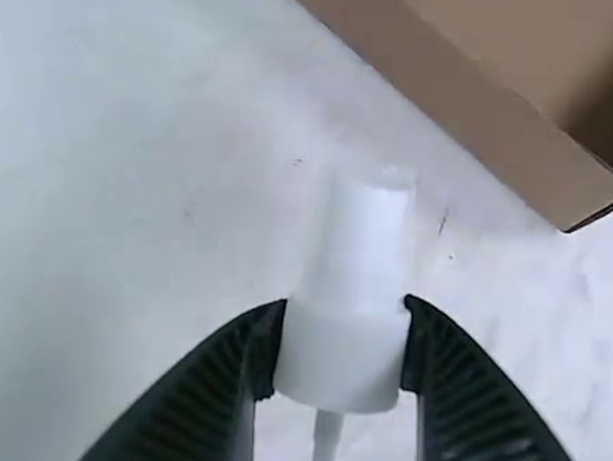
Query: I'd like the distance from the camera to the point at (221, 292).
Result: About 22.6 cm.
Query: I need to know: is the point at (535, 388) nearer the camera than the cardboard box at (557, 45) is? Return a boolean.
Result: True
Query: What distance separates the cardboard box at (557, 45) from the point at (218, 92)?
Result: About 14.8 cm.
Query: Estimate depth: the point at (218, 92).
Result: About 25.1 cm.
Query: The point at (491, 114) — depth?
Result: About 22.1 cm.
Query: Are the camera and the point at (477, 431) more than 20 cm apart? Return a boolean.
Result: False
